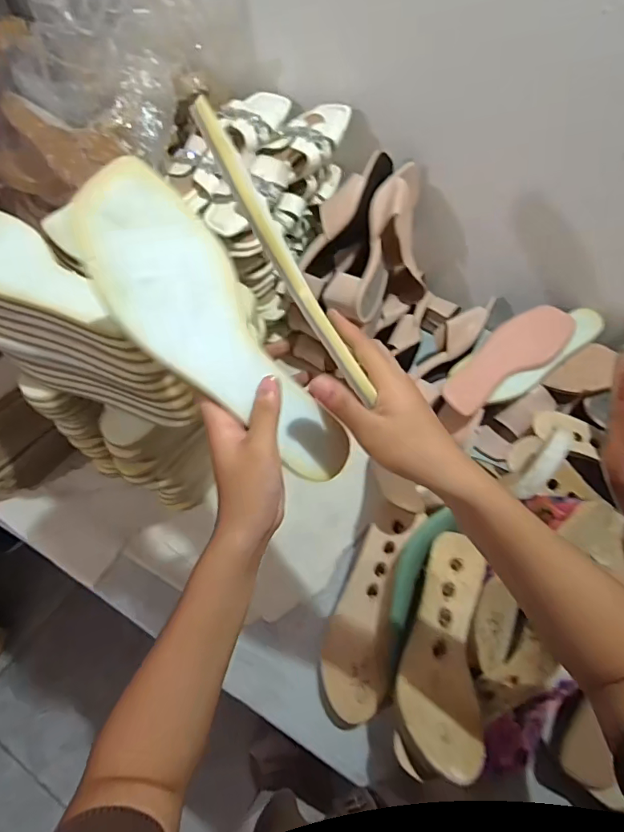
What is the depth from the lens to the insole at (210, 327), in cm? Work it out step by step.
Opposite edges: (92, 176), (321, 482)
True size across the view ≈ 26.1 cm
Size in the image = √((321 − 92)² + (482 − 176)²) = 382 px
Focal length ≈ 490 px
Depth = focal length × true size / size in the image = 490 × 26.1 / 382 = 33.5 cm
